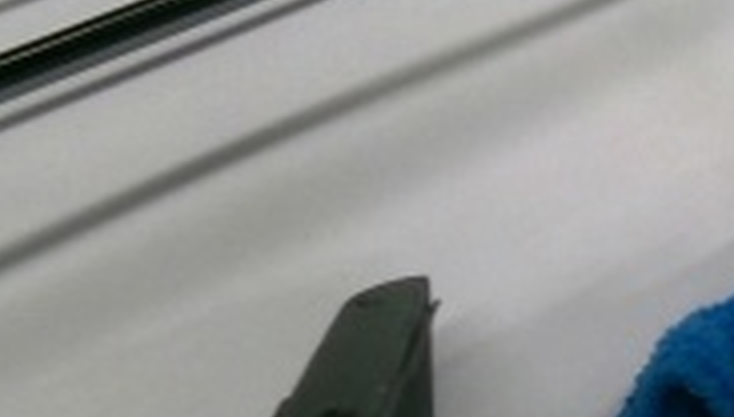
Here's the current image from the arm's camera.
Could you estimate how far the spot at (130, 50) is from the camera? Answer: 14.0 centimetres
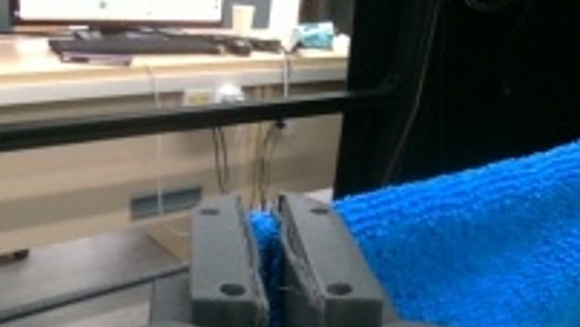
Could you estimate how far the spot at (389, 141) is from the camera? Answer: 155.0 centimetres
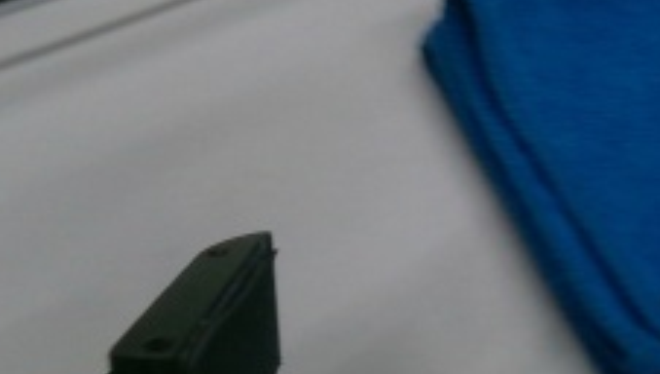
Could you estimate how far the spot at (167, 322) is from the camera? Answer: 7.4 centimetres
